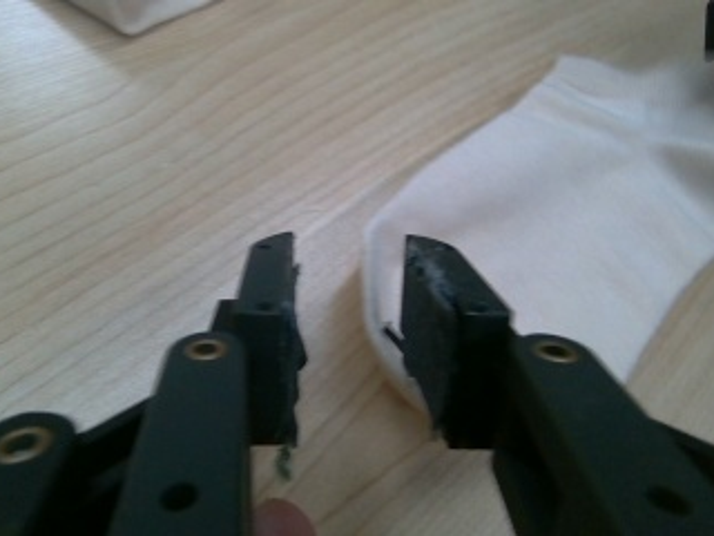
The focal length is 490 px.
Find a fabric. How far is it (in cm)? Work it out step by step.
Pixel: (587, 199)
Edges: (482, 129), (660, 317)
Size in the image = sqrt((660 - 482)**2 + (317 - 129)**2) = 259 px
Physical size ~ 8.0 cm
Distance = focal length * physical size / size in the image = 490 * 8.0 / 259 = 15.1 cm
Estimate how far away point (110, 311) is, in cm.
12.0
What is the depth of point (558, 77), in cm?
19.1
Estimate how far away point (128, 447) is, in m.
0.069
